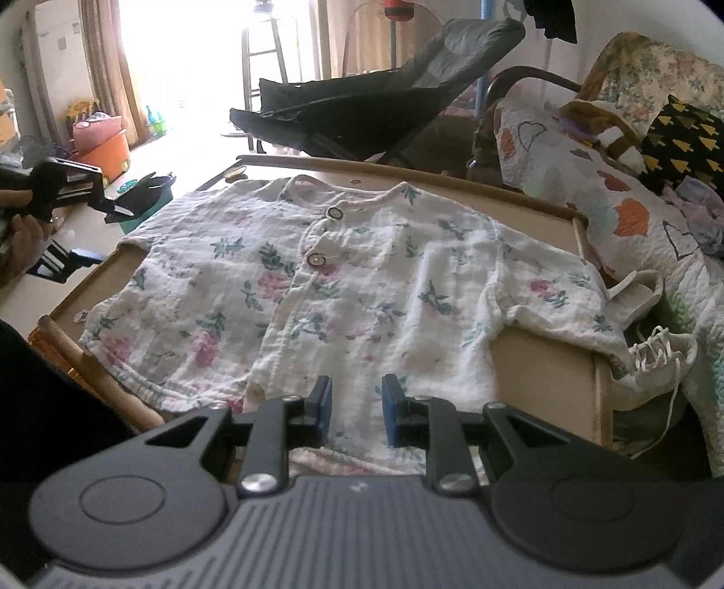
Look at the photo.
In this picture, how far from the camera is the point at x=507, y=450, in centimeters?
6.3
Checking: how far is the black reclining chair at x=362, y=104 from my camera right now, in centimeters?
69.5
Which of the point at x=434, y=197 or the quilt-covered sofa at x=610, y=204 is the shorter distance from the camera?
point at x=434, y=197
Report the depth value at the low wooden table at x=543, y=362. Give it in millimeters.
201
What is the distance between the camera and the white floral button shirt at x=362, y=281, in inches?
10.0
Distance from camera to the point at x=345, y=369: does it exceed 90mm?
Yes
